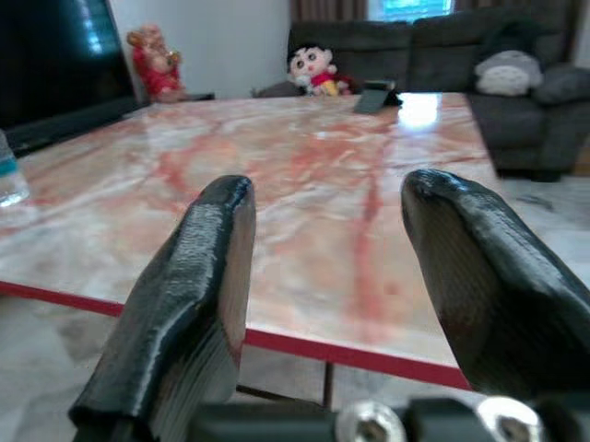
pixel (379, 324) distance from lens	26.2cm
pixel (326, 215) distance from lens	41.2cm
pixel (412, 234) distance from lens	9.5cm
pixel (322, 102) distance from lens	94.4cm
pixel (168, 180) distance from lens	55.7cm
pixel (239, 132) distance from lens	77.5cm
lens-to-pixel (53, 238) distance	42.8cm
